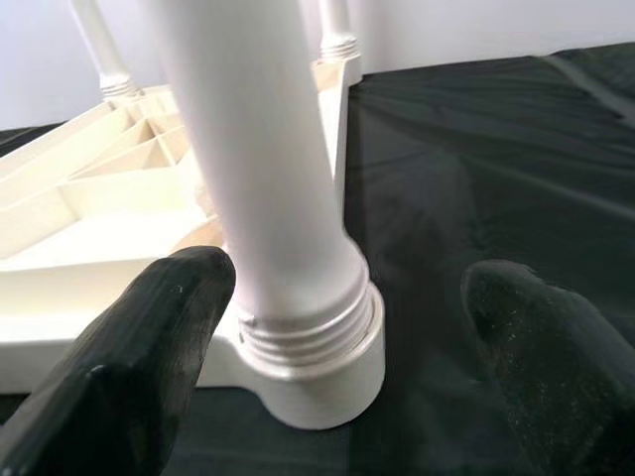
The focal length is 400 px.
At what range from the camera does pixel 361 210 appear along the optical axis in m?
0.26

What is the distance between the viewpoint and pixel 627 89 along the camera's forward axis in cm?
37.7

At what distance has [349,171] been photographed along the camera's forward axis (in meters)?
0.32

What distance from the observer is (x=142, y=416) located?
5.9cm

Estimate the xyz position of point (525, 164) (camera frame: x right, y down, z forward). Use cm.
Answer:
(14.6, -4.8, 28.0)

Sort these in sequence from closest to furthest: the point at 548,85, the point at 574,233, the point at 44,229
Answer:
the point at 574,233 < the point at 44,229 < the point at 548,85

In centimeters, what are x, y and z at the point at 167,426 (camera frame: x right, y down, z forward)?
(-2.5, 3.2, 6.6)

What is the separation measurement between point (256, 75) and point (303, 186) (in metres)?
0.03

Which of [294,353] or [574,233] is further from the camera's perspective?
[574,233]

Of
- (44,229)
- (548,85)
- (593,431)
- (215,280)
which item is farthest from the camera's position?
(548,85)

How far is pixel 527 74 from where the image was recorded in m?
0.47

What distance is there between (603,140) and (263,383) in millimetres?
300

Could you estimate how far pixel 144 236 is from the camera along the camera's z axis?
0.911 feet

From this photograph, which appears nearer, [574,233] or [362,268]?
[362,268]

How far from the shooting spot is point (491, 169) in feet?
0.93

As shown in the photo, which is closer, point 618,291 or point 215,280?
point 215,280

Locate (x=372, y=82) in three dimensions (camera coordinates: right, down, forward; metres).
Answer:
(0.077, -0.208, 0.555)

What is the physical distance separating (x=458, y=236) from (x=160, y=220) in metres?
0.20

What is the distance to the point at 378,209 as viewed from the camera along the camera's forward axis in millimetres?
260

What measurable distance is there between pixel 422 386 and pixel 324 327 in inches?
2.06

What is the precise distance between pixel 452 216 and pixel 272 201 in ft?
0.52

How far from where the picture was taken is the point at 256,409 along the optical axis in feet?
0.52

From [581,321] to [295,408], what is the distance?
0.10m
